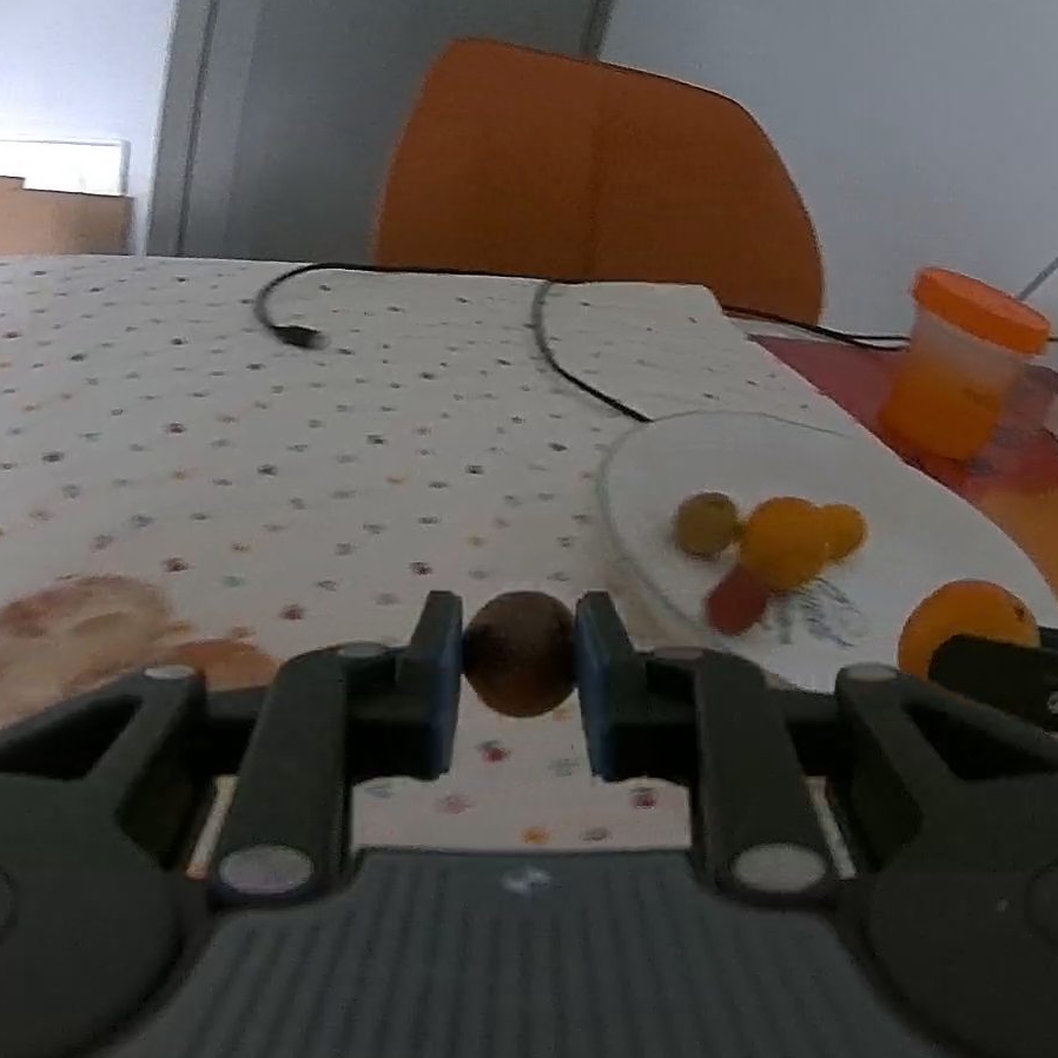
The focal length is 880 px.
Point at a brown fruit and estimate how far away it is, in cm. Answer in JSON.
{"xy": [517, 653], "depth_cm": 13.9}
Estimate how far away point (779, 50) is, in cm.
131.8
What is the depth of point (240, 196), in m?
1.644
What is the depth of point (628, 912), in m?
0.054
